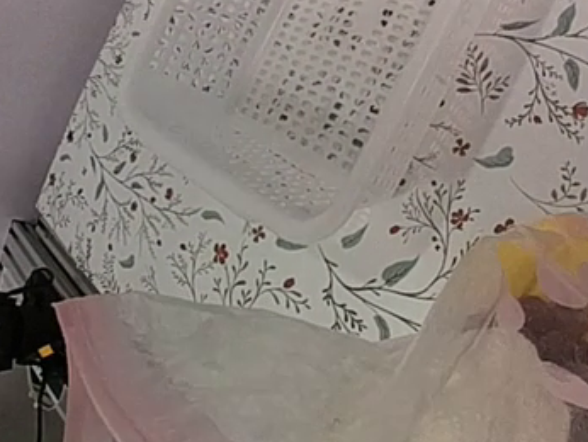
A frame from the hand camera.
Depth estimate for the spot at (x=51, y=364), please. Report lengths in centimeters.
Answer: 63.0 centimeters
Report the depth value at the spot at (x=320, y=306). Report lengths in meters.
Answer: 0.439 meters
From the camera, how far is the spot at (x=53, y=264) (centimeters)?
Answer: 69.1 centimeters
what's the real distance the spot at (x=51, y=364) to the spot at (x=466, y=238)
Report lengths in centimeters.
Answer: 50.1 centimeters
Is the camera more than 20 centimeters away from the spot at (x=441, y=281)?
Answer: Yes
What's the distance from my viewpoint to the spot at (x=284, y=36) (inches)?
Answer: 19.8 inches
